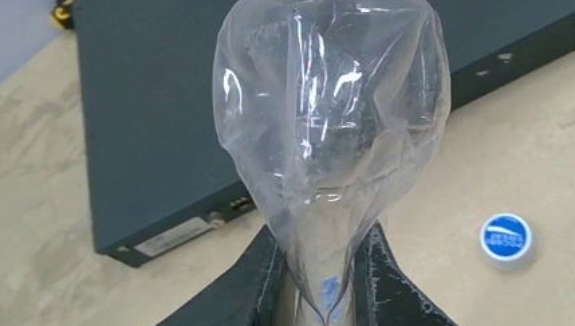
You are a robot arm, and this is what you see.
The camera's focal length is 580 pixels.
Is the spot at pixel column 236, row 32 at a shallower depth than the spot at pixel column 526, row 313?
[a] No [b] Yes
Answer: b
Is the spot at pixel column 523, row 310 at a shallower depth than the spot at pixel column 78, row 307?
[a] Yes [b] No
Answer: a
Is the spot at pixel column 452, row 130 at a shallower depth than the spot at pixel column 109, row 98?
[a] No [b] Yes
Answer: b
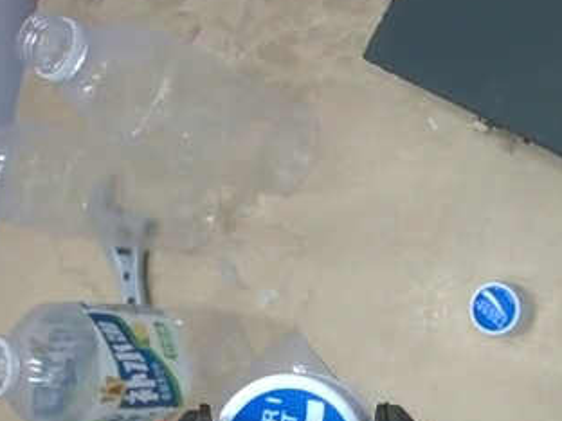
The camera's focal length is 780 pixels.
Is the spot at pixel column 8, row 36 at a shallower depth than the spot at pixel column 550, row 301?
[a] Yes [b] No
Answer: b
